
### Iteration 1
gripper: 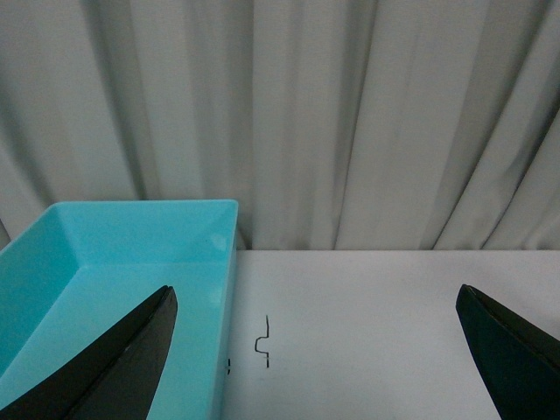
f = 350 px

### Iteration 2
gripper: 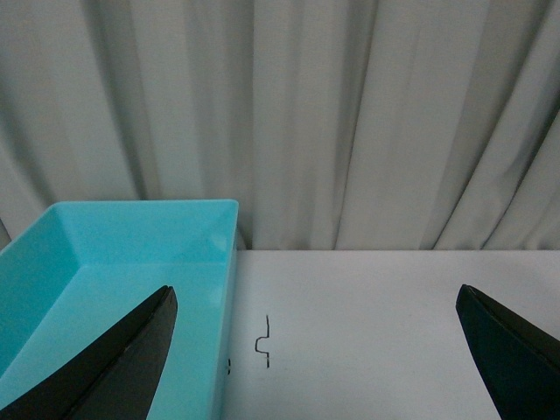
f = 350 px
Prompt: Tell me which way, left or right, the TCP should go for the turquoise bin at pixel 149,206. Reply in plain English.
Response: With the gripper as reference, the turquoise bin at pixel 149,206 sits to the left.

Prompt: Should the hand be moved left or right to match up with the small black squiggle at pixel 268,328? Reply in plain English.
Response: Horizontally, the small black squiggle at pixel 268,328 is offset from the gripper to the left.

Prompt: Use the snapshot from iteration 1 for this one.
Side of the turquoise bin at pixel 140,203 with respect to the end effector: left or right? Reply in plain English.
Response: Relative to my fingers, the turquoise bin at pixel 140,203 is on my left.

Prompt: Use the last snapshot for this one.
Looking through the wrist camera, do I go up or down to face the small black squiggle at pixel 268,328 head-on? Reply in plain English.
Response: For the jaws to point directly at the small black squiggle at pixel 268,328, the camera frame direction is down.

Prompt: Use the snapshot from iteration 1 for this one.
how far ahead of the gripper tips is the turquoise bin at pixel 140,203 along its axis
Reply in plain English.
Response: Measured along the approach axis, the fingertips are short of the turquoise bin at pixel 140,203 by 0.318 m.

